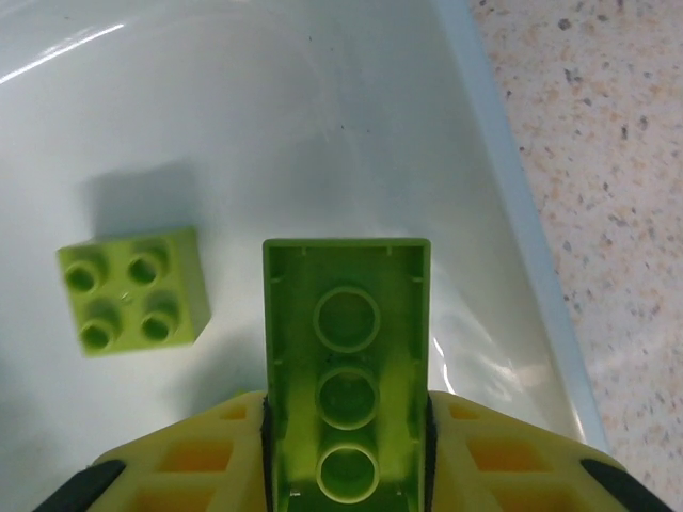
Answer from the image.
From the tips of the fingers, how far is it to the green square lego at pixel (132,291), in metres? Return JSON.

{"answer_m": 0.066}

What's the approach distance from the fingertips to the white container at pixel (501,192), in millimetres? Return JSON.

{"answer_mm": 64}

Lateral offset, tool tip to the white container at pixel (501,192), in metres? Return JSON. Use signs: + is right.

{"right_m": 0.050}

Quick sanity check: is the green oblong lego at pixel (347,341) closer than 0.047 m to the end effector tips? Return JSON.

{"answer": true}

